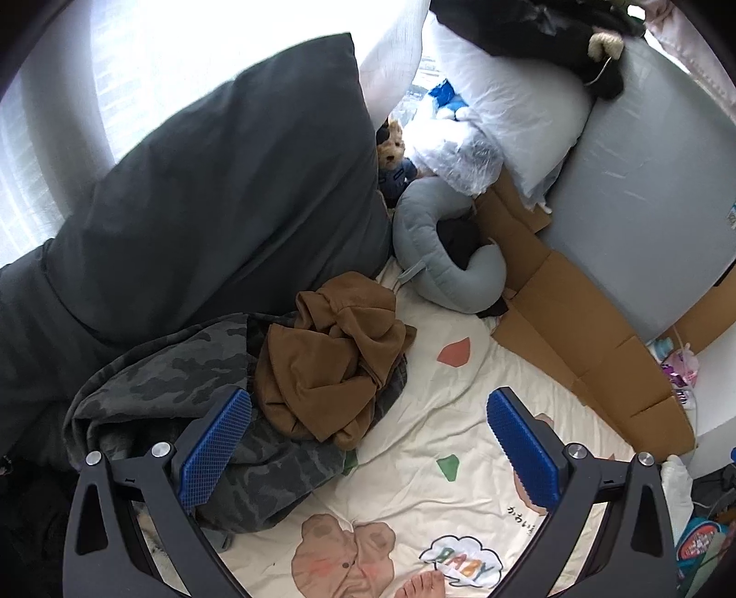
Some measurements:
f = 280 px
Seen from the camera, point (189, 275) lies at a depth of 0.303 meters.
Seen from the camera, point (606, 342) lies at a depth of 0.507 meters.
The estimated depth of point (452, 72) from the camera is 0.430 meters.
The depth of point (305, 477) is 0.301 meters.
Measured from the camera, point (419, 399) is 0.500 meters away.
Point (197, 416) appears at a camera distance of 0.251 meters.
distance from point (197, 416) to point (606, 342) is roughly 0.808 meters
